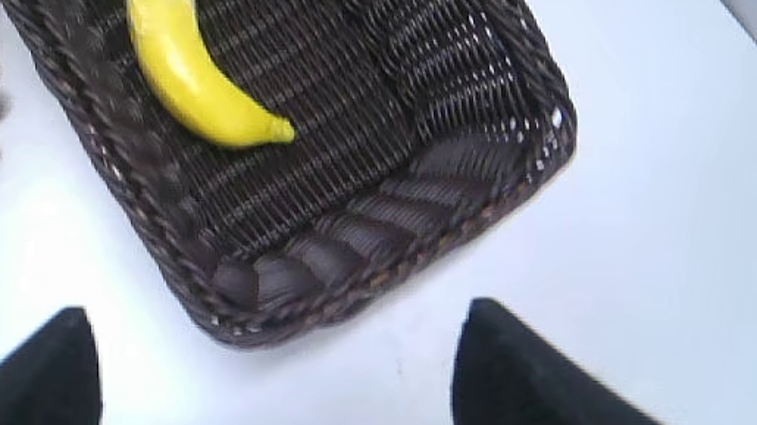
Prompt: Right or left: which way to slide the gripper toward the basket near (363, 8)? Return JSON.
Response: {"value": "right"}

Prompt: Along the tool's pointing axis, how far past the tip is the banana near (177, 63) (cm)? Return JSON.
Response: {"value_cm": 24.1}

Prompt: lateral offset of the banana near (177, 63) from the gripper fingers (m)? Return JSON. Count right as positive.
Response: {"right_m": -0.045}

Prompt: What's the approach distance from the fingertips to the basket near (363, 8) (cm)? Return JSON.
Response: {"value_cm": 28.9}

